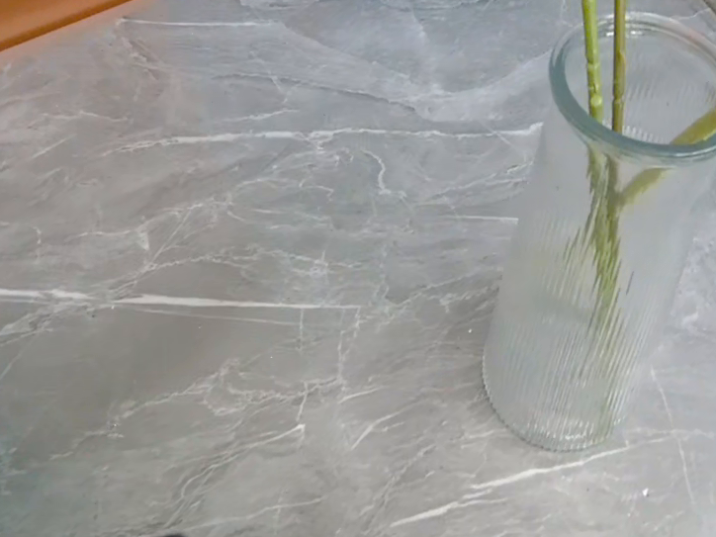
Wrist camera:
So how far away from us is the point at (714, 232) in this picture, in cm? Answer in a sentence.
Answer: The camera is separated from the point at (714, 232) by 40.1 cm.
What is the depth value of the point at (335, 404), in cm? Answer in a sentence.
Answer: The point at (335, 404) appears at a camera distance of 37.0 cm.
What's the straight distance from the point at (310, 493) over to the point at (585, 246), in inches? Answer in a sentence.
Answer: As the crow flies, the point at (310, 493) to the point at (585, 246) is 7.5 in.
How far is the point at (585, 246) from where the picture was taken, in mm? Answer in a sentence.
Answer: The point at (585, 246) lies at roughly 227 mm from the camera.
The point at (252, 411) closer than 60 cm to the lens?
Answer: Yep.
